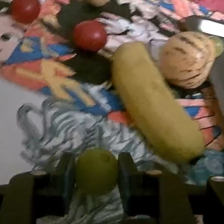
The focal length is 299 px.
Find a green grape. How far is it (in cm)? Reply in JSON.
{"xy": [96, 171], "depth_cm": 14.2}
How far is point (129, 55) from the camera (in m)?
0.246
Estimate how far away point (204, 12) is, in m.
0.417
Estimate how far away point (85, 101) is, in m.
0.230
